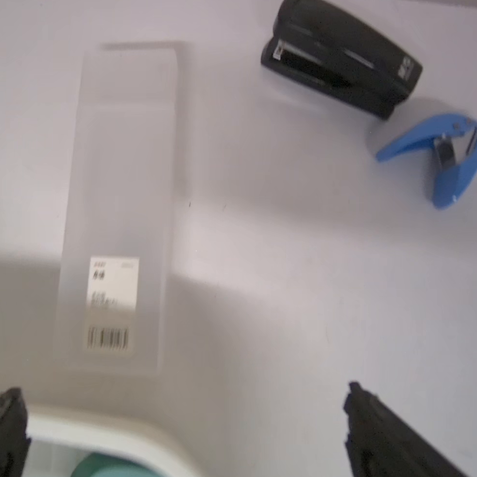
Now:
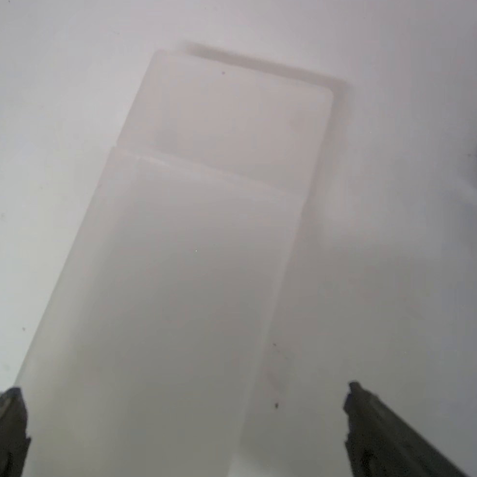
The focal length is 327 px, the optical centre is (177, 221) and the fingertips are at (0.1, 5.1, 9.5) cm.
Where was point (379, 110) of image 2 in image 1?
[208, 53]
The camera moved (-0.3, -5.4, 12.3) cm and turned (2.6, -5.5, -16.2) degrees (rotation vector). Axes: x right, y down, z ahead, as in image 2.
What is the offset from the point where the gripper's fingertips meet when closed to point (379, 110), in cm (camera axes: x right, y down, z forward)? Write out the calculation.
Match in image 1: (208, 53)
Lens distortion: small
Corrected for the turn = (208, 53) rotated by (-2.6, 5.5, 16.2) degrees = (283, 88)
Disparity in x = 283 - 379 = -96 px
Pixels from centre = 283 - 177 = 106 px
Depth = (focal length * move right - pixels from centre * move ahead) / disparity = (327 * (-0.3) - 106 * 12.3) / (-96) = (-98.1 - 1303.8) / (-96) = -1401.9 / (-96) = 14.6 cm
Right of the camera ≈ 9.0 cm
Down from the camera ≈ -4.6 cm
Offset = (right, down, depth) - fingertips = (9.0, -4.6, 14.6) - (0.1, 5.1, 9.5) = (8.9, -9.7, 5.1) cm
Would the fingertips close on that exact spot? no
